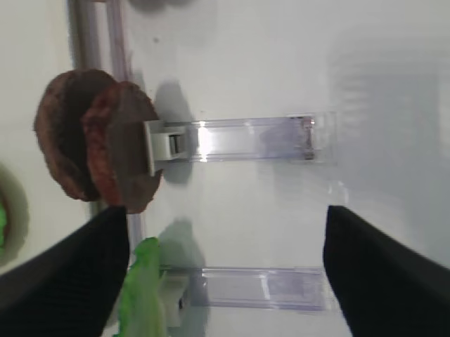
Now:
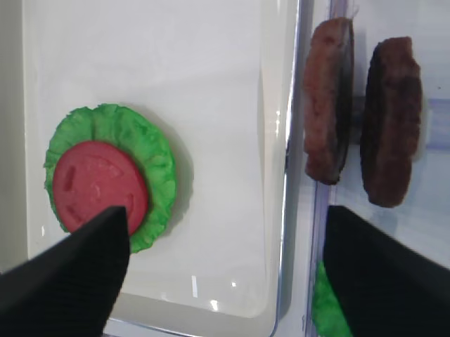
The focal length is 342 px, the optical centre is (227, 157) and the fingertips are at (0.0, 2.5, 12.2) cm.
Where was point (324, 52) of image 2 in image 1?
[44, 102]
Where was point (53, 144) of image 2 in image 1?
out of view
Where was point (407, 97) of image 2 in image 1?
[92, 133]
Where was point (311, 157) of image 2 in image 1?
[58, 183]
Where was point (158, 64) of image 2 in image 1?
out of view
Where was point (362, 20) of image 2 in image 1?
[138, 62]
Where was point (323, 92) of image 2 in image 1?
[44, 133]
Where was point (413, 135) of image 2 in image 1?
[102, 159]
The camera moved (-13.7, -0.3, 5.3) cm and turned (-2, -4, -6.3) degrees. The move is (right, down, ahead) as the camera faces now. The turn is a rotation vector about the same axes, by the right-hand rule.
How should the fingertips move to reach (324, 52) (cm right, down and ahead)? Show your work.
In image 1: (44, 102)
Lens distortion: small
Corrected for the turn = (44, 102) rotated by (2, 4, 6.3) degrees = (80, 74)
Shift in x = 80 - 324 = -244 px
Pixels from centre = 80 - 227 = -147 px
Depth = (focal length * move right - pixels from centre * move ahead) / shift = (342 * (-13.7) - (-147) * 5.3) / (-244) = (-4685.4 - (-779.1)) / (-244) = -3906.3 / (-244) = 16.0 cm
Right of the camera = (x - centre x) * depth / focal length = (324 - 227) * 16.0 / 342 = 4.5 cm
Down from the camera = (y - centre y) * depth / focal length = (52 - 157) * 16.0 / 342 = -4.9 cm
From the fingertips = (right, down, depth) - fingertips = (4.5, -4.9, 16.0) - (0.0, 2.5, 12.2) = (4.5, -7.4, 3.8) cm
If I closed now, would that point be between the fingertips? no
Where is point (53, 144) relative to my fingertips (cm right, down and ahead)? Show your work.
In image 1: out of view, so can't triangulate
Estimated depth ≈ 28.5 cm
Right of the camera ≈ -14.3 cm
Down from the camera ≈ -1.1 cm
From the fingertips = (right, down, depth) - fingertips = (-14.3, -1.1, 28.5) - (0.0, 2.5, 12.2) = (-14.3, -3.6, 16.3) cm
If I closed now, would that point be between the fingertips? no
